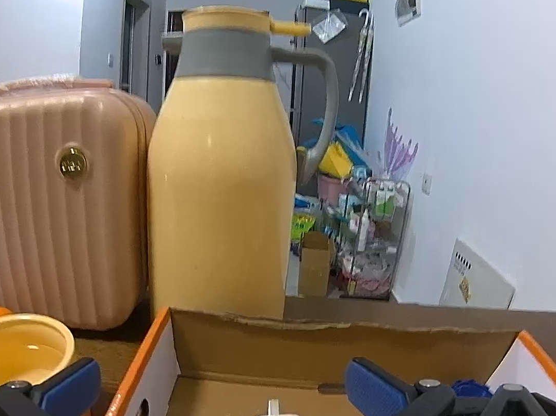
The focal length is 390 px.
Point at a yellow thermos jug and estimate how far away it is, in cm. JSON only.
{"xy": [223, 195], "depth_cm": 30.9}
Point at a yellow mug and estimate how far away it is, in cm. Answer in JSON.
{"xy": [12, 361], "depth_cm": 26.1}
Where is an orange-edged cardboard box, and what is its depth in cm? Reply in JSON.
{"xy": [349, 334], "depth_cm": 29.5}
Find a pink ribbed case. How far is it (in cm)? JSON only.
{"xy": [19, 206], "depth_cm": 31.3}
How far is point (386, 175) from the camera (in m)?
2.122
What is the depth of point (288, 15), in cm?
370.4
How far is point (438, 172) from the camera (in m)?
1.461
